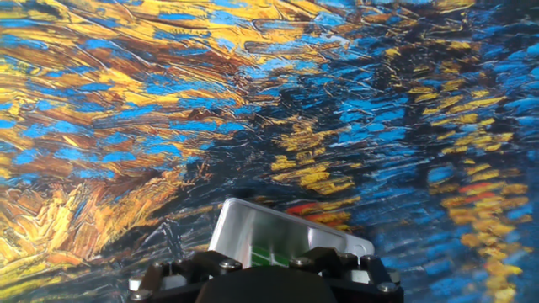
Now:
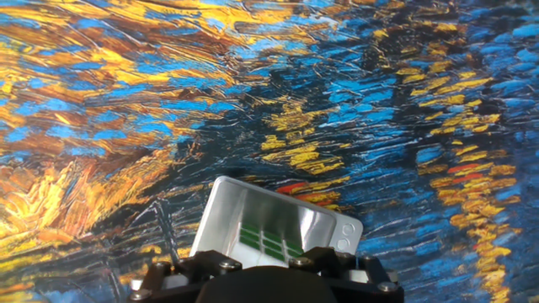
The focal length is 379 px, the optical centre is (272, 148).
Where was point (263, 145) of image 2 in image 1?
[273, 165]
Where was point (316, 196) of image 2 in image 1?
[326, 216]
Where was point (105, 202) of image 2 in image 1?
[114, 225]
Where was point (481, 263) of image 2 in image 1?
[491, 281]
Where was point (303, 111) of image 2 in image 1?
[314, 131]
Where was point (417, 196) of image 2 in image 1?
[428, 216]
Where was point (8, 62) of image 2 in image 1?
[16, 84]
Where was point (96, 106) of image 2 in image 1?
[104, 128]
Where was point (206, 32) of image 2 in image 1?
[216, 52]
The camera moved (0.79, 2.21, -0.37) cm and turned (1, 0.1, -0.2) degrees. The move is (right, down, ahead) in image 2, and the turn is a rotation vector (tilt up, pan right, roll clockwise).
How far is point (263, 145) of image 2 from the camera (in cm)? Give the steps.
Same point in image 1: (273, 165)
Lens distortion: small
With the camera's turn undone = (273, 165) rotated by (-1, -0.1, 0.2) degrees = (272, 172)
Disparity in y = 172 - 145 = 27 px
Pixels from centre = 172 - 148 = 24 px
Depth = (focal length * move down - pixels from centre * move ahead) / disparity = (379 * 2.21 - 24 * (-0.37)) / 27 = (837.59 - (-8.88)) / 27 = 846.47 / 27 = 31.4 cm
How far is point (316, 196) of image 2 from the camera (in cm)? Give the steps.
Same point in image 1: (326, 216)
Lens distortion: small
With the camera's turn undone = (326, 216) rotated by (-1, -0.1, 0.2) degrees = (325, 223)
Disparity in y = 223 - 196 = 27 px
Pixels from centre = 223 - 148 = 75 px
Depth = (focal length * move down - pixels from centre * move ahead) / disparity = (379 * 2.21 - 75 * (-0.37)) / 27 = (837.59 - (-27.75)) / 27 = 865.34 / 27 = 32.0 cm
